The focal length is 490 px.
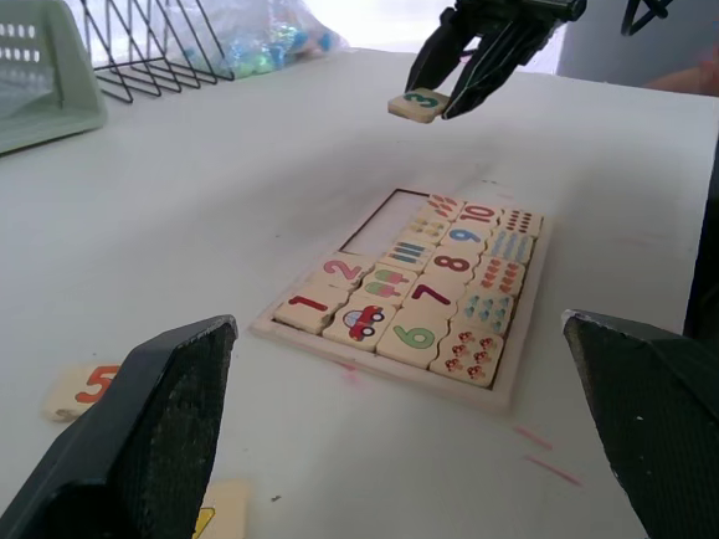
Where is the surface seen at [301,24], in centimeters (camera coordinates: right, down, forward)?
(-9.2, -38.7, 77.2)

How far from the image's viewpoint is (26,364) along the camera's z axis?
0.218 metres

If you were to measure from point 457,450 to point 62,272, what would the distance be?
23.9cm

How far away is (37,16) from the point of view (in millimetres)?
486

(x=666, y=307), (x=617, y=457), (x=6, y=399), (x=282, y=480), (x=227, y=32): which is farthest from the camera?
(x=227, y=32)

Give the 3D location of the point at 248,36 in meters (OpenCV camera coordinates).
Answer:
(-0.158, -0.333, 0.699)

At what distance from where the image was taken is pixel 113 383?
0.065 metres

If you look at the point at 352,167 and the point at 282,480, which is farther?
the point at 352,167

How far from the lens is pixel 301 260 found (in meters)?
0.297

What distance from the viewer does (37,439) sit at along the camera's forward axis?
0.185 meters

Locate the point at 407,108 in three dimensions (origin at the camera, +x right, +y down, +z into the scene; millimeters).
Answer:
(28, -93, 283)

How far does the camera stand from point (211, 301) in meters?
0.261

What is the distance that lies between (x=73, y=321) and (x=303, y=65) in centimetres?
62.9

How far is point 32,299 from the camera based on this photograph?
257mm

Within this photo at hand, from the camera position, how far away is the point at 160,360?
69 millimetres

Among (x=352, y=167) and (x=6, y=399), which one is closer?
(x=6, y=399)

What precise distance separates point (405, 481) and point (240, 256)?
174mm

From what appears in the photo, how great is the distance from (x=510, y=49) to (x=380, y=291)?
0.545ft

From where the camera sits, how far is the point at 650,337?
0.250ft

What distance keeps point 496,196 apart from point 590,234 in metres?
0.077

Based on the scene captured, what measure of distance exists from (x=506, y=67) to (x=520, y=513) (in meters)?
0.245

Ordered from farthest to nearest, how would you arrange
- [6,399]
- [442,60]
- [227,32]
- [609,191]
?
[227,32]
[609,191]
[442,60]
[6,399]

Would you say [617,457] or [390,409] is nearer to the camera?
[617,457]
